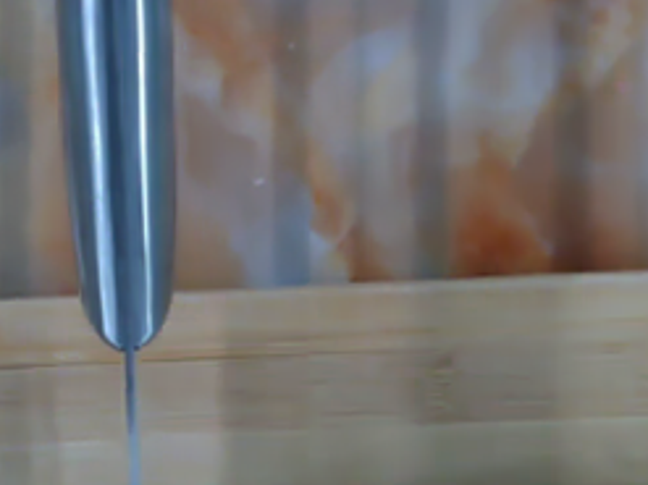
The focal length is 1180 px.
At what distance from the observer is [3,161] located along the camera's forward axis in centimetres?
33.4

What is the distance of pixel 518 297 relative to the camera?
33.5cm

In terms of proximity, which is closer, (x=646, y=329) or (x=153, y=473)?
(x=153, y=473)

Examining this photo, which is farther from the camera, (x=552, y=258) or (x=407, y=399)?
(x=552, y=258)

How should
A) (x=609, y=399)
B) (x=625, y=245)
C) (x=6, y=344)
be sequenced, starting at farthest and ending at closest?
1. (x=625, y=245)
2. (x=609, y=399)
3. (x=6, y=344)

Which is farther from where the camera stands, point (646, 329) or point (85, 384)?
point (646, 329)

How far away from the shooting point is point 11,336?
1.022ft

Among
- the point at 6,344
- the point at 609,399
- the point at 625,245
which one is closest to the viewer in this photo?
the point at 6,344

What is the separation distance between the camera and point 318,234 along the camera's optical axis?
13.57 inches

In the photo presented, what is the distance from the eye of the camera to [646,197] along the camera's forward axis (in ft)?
1.182

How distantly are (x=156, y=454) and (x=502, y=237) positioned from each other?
0.118m

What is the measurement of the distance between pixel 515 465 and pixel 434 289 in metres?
0.052

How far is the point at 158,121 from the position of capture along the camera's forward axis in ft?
0.520

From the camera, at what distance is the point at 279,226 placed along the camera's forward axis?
0.343 m

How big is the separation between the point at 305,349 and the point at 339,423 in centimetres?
2.2

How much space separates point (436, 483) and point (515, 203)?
0.280 feet

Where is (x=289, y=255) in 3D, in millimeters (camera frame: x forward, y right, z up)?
(343, -10, -4)

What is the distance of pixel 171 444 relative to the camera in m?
0.314

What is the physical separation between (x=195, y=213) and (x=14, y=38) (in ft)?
0.239

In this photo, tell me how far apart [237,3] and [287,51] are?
0.065ft

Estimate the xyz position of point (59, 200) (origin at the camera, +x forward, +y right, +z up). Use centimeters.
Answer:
(33.5, -7.5, 1.2)

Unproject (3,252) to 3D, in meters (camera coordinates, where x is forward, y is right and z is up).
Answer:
(0.330, -0.091, -0.003)

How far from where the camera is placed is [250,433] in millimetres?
318
